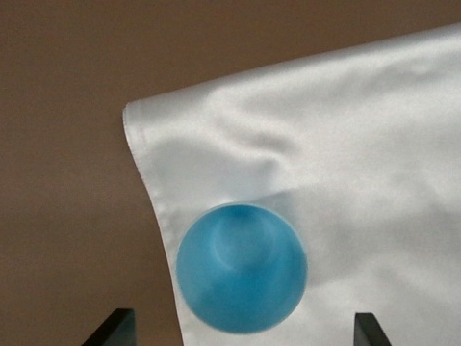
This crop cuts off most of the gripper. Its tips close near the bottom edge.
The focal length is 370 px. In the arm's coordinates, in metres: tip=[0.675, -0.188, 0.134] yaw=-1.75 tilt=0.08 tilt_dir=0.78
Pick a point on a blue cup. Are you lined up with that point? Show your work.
Blue cup: at (241, 265)
Going straight down, the gripper lands at: (267, 261)
Error right in the image ≈ -0.021 m
Error up in the image ≈ -0.003 m
Image right, in the arm's axes = (cos(yaw), sin(yaw)) = (cos(-1.75), sin(-1.75)) = (-0.178, -0.984)
Image up, in the arm's axes = (-sin(yaw), cos(yaw)) = (0.984, -0.178)
Move = error right · image right + error up · image up = -0.021 · (-0.178, -0.984) + (-0.003) · (0.984, -0.178) = (0.001, 0.021) m
New position = tip + move = (0.675, -0.188) + (0.001, 0.021) = (0.676, -0.167) m
Length of the move = √(0.001² + 0.021²) = 0.021 m
Lined up (within 0.02 m)? 0.021 ≥ 0.02, so no
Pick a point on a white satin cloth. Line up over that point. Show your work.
White satin cloth: at (414, 155)
Going straight down, the gripper lands at: (267, 261)
Error right in the image ≈ 0.113 m
Error up in the image ≈ 0.079 m
Image right, in the arm's axes = (cos(yaw), sin(yaw)) = (cos(-1.75), sin(-1.75)) = (-0.178, -0.984)
Image up, in the arm's axes = (-sin(yaw), cos(yaw)) = (0.984, -0.178)
Move = error right · image right + error up · image up = 0.113 · (-0.178, -0.984) + 0.079 · (0.984, -0.178) = (0.058, -0.125) m
New position = tip + move = (0.675, -0.188) + (0.058, -0.125) = (0.733, -0.313) m
Length of the move = √(0.058² + (-0.125)²) = 0.138 m
Lined up already (within 0.02 m)? 0.138 ≥ 0.02, so no
